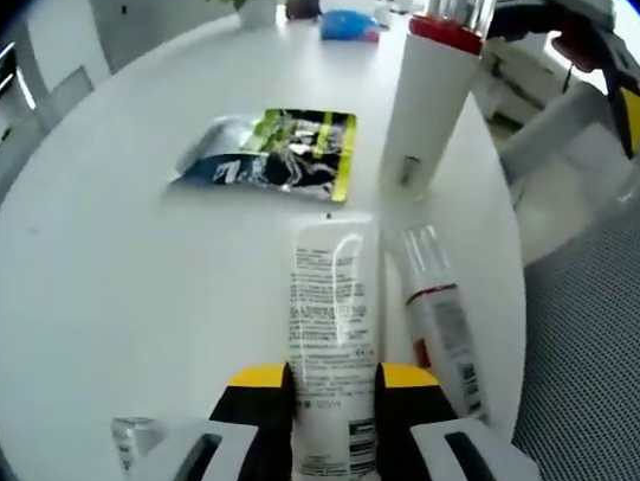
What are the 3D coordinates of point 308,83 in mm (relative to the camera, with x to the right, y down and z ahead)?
(-16, -207, 284)

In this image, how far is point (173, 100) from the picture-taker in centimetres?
28.9

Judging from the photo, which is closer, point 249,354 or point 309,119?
point 249,354

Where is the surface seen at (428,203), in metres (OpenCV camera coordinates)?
(0.084, -0.030, 0.180)

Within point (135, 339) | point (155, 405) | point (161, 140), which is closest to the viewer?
point (155, 405)

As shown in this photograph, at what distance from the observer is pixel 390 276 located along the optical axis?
0.149 m

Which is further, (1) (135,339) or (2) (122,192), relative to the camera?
(2) (122,192)

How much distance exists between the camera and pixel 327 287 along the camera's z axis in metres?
0.120

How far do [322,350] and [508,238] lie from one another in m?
0.174

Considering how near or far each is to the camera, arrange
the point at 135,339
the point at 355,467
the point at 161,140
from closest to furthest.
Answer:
the point at 355,467 → the point at 135,339 → the point at 161,140

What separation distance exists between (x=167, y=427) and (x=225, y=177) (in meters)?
0.186

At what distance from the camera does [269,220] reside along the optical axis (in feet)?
0.558

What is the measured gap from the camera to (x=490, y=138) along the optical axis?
23.8 cm

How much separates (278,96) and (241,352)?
27.4 cm

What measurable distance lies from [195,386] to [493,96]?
2170 millimetres

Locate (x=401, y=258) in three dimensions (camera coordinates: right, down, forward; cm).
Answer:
(4.6, 1.0, 13.7)

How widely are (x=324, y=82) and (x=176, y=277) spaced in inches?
11.42

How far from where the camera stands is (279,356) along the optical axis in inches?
4.92

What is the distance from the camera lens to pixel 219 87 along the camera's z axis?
29.5 centimetres

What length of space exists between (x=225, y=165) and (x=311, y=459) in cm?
21.2

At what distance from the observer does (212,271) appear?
0.493 ft

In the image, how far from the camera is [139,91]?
34.7 cm
